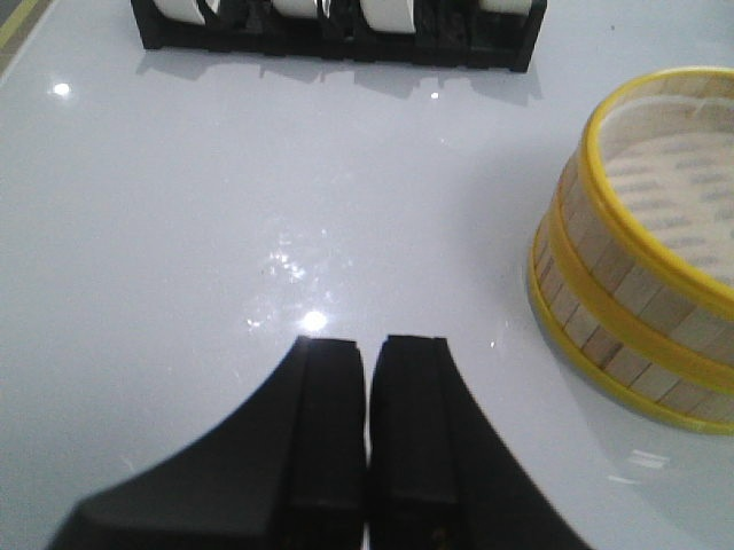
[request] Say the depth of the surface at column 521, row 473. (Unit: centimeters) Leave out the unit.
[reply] 7.7
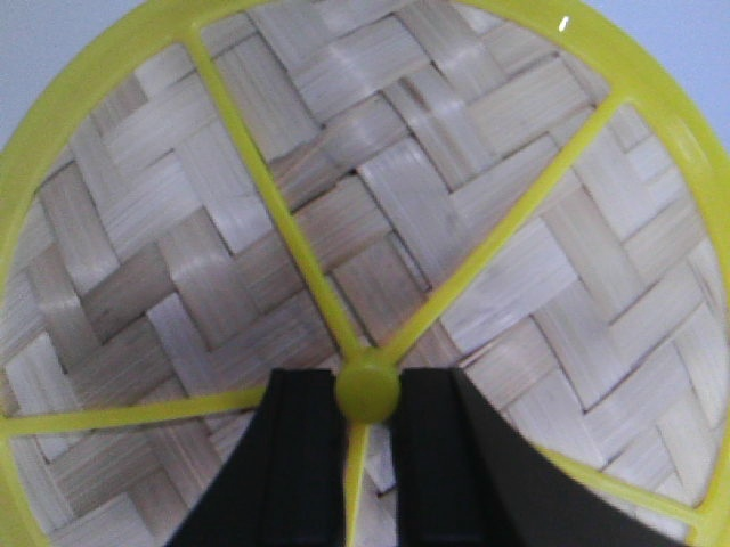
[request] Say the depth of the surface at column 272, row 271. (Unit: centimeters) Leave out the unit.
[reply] 12.4
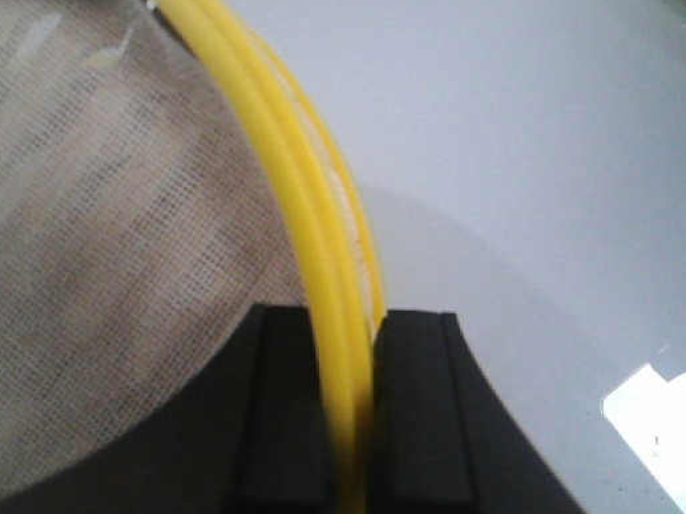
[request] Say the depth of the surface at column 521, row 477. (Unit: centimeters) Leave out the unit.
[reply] 7.7
